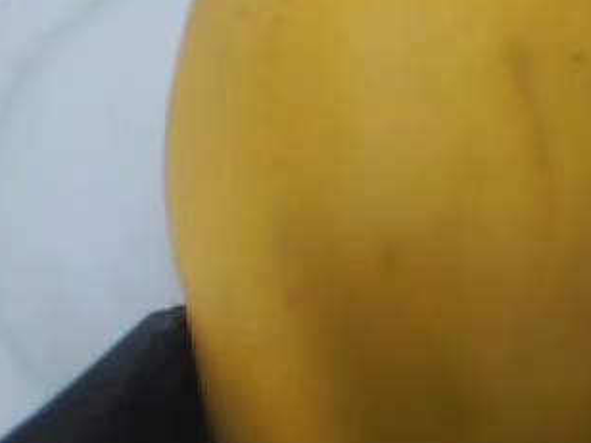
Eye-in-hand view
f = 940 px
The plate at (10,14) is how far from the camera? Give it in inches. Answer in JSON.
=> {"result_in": 7.0}
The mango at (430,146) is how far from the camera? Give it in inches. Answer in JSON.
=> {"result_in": 3.3}
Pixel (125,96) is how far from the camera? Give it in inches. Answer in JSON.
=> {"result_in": 7.0}
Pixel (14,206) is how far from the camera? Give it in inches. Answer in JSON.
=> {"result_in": 7.1}
